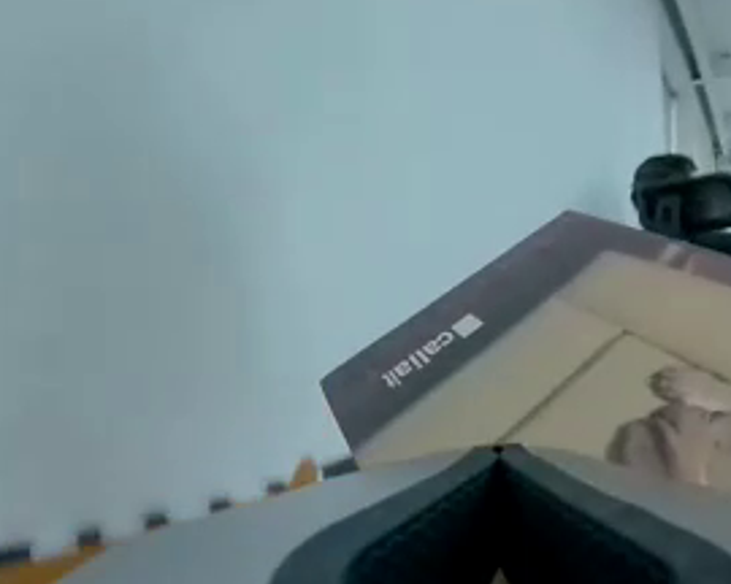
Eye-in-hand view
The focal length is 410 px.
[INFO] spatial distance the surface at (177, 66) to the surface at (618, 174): 147.8 cm
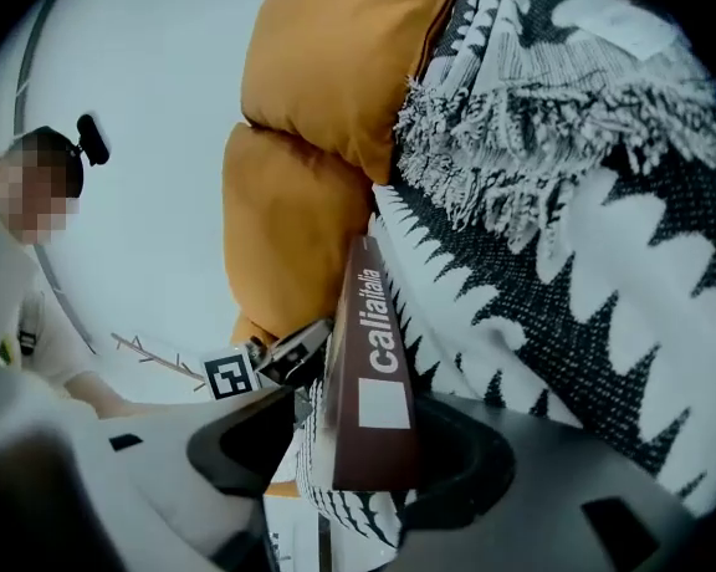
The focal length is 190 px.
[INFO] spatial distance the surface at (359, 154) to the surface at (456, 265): 15.4 cm
